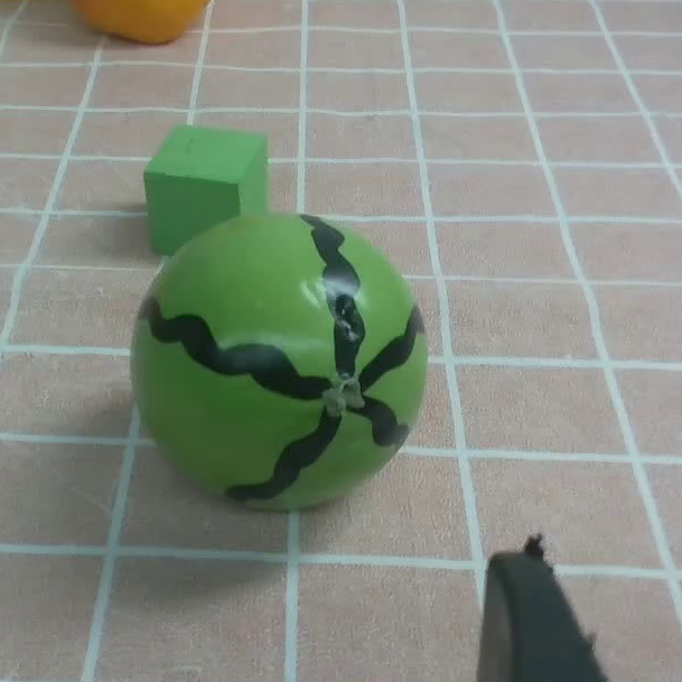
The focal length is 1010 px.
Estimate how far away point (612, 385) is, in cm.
30.5
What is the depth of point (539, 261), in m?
0.351
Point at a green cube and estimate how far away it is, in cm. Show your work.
Location: (207, 170)
Edges: (146, 190), (267, 188)
Apparent size = sqrt((267 - 146)^2 + (190 - 188)^2) = 121 px
Physical size: about 4.3 cm
Distance from the camera = focal length * physical size / apparent size = 1010 * 4.3 / 121 = 35.9 cm
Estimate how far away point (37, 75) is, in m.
0.463
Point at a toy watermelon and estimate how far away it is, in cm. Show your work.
Location: (278, 347)
Edges: (143, 305), (417, 416)
Apparent size = sqrt((417 - 143)^2 + (416 - 305)^2) = 296 px
Physical size: about 7.1 cm
Distance from the camera = focal length * physical size / apparent size = 1010 * 7.1 / 296 = 24.2 cm
